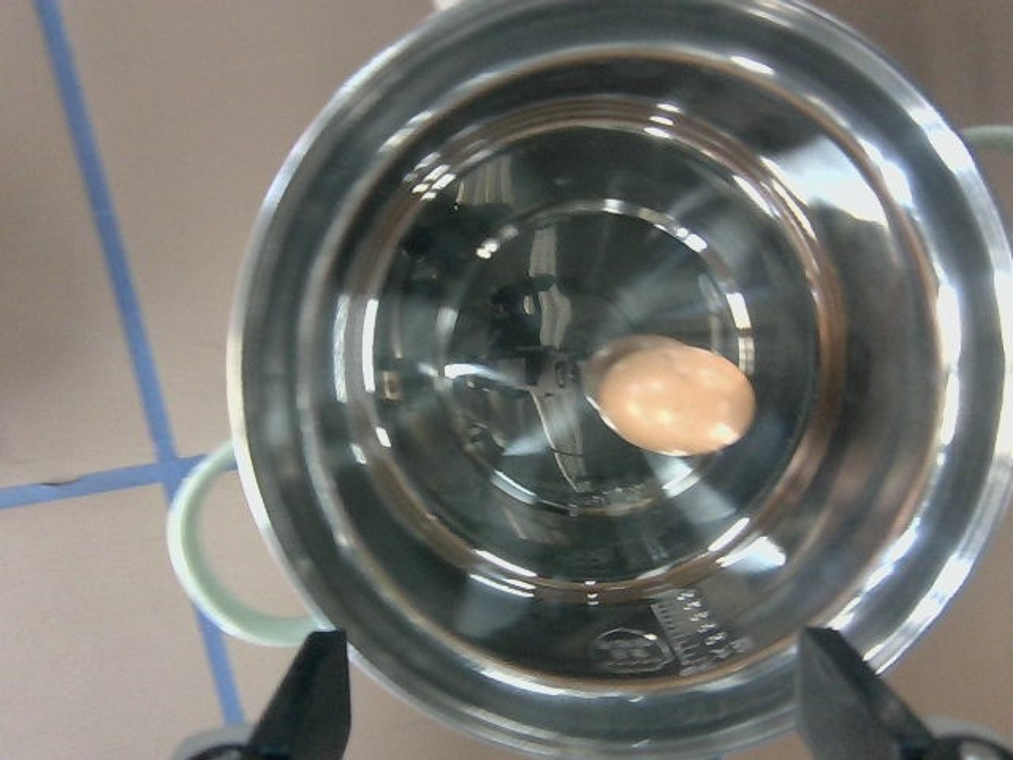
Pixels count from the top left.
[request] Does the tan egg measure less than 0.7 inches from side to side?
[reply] No
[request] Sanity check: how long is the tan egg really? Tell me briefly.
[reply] The estimated length of the tan egg is 2 inches.
